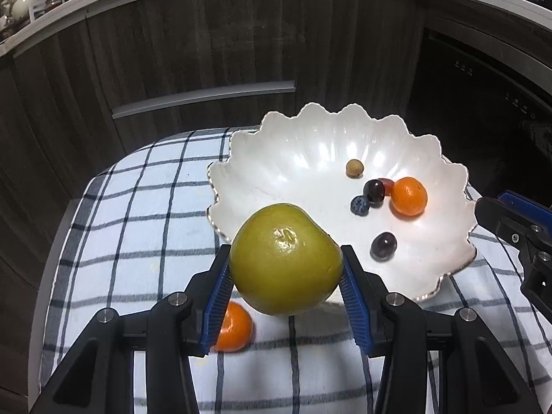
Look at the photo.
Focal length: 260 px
Query: Suppose a toss meant for the orange at <409, 194> hit the green fruit at <285, 264> instead. Did it go wide to the right or left of the target, as seen by the camera?
(A) left
(B) right
Result: A
Query: A box must be placed so both the green fruit at <285, 264> and the orange at <409, 194> are to its left in the image. Which one should it sit just beside, the orange at <409, 194> or the green fruit at <285, 264>?
(A) the orange
(B) the green fruit
Result: A
Query: If this photo were printed on thin paper and viewed from the back against a light, which side would the checked cloth at <139, 236> be on, right or left?
(A) right
(B) left
Result: A
